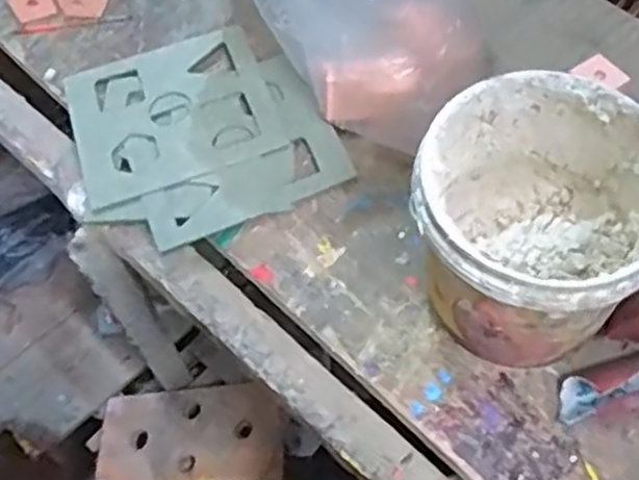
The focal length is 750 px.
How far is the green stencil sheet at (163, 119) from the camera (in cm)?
52.8
